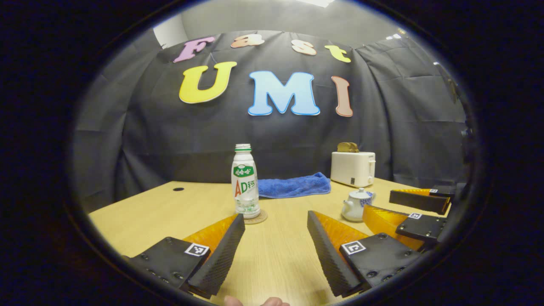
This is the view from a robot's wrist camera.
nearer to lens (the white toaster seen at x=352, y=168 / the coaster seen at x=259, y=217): coaster
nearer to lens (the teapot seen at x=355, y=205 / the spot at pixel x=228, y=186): teapot seen at x=355, y=205
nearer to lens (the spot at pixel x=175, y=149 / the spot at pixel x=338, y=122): spot at pixel x=175, y=149
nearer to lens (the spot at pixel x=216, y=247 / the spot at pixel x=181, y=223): spot at pixel x=216, y=247
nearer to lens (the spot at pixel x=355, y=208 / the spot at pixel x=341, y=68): spot at pixel x=355, y=208
